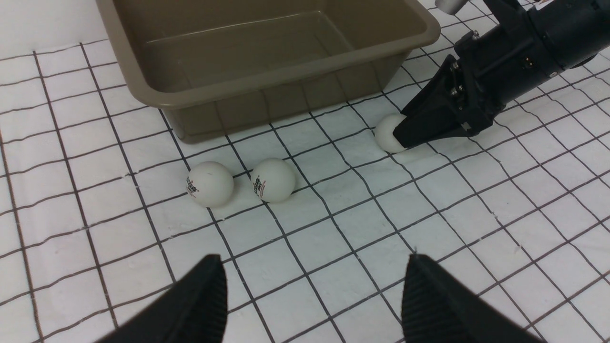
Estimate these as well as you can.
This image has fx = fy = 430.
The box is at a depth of 509 millimeters.
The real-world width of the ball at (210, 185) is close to 39 millimeters.
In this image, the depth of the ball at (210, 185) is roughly 360 millimeters.
